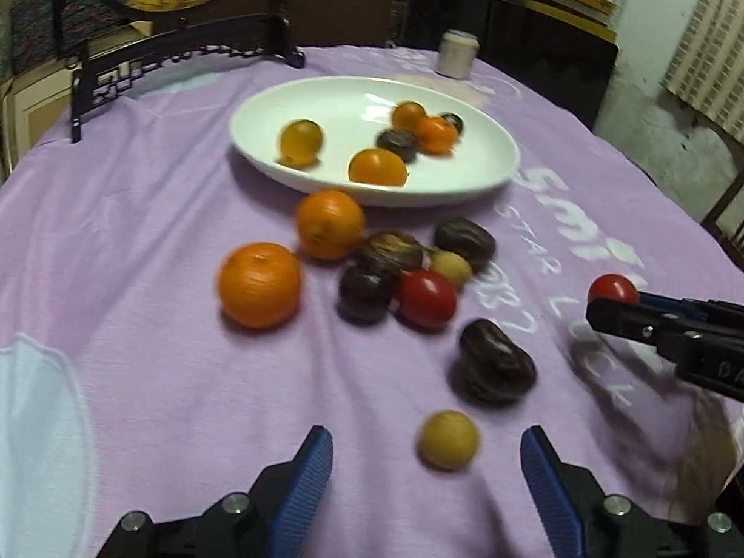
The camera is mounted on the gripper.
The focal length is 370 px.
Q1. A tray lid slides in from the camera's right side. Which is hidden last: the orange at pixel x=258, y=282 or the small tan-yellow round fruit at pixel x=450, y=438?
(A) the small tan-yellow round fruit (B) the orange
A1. (B)

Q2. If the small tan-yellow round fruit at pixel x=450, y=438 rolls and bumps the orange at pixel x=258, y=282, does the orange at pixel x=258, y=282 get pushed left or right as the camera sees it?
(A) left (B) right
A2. (A)

